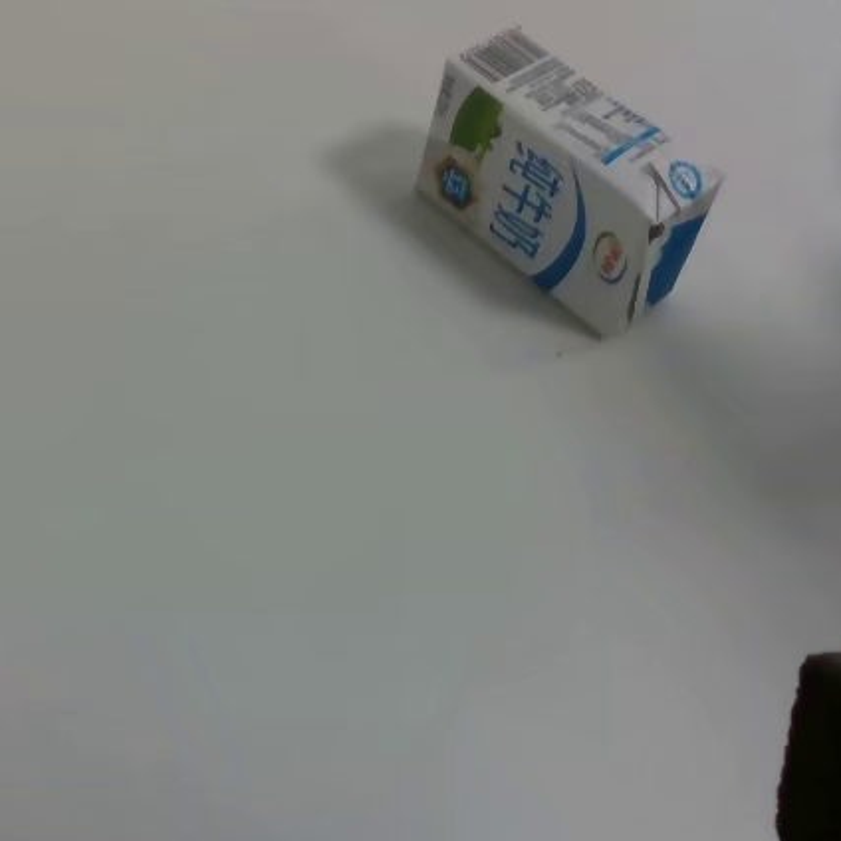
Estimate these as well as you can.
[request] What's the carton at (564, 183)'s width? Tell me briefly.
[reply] 0.069 metres
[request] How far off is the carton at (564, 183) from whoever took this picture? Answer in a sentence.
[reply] Its depth is about 0.433 metres.
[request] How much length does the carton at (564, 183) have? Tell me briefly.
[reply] Probably 0.110 metres.
